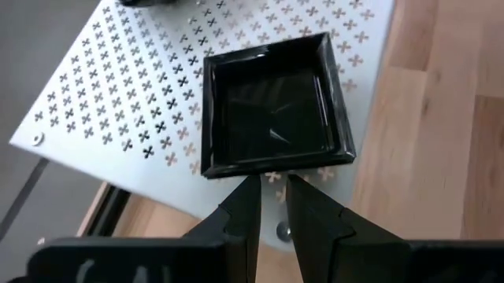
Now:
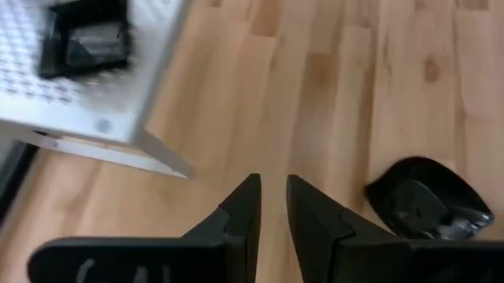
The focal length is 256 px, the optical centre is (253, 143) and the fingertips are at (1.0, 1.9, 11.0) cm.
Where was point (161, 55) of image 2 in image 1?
[364, 127]
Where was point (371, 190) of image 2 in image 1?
out of view
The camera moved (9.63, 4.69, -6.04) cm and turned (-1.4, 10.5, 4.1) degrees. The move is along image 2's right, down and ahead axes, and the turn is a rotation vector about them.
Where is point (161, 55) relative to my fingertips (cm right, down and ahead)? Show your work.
In image 1: (364, 127)
Lens distortion: small
Corrected for the turn = (364, 127) rotated by (1.4, -10.5, -4.1) degrees = (310, 116)
Shift in x = 310 - 161 = 149 px
Pixels from centre = 310 - 253 = 57 px
Depth = (focal length * move right - pixels from centre * move ahead) / shift = (256 * 9.63 - 57 * (-6.04)) / 149 = (2465.28 - (-344.28)) / 149 = 2809.56 / 149 = 18.9 cm
Right of the camera = (x - centre x) * depth / focal length = (161 - 253) * 18.9 / 256 = -6.8 cm
Down from the camera = (y - centre y) * depth / focal length = (55 - 143) * 18.9 / 256 = -6.5 cm
Offset = (right, down, depth) - fingertips = (-6.8, -6.5, 18.9) - (1.0, 1.9, 11.0) = (-7.8, -8.4, 7.9) cm
Between the fingers? no
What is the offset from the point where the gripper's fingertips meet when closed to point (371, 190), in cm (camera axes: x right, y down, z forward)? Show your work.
In image 1: out of view, so can't triangulate
Estimated depth: about 25.3 cm
Right of the camera = (x - centre x) * depth / focal length = (371 - 253) * 25.3 / 256 = 11.7 cm
Down from the camera = (y - centre y) * depth / focal length = (190 - 143) * 25.3 / 256 = 4.6 cm
Offset = (right, down, depth) - fingertips = (11.7, 4.6, 25.3) - (1.0, 1.9, 11.0) = (10.7, 2.7, 14.3) cm
Between the fingers? no
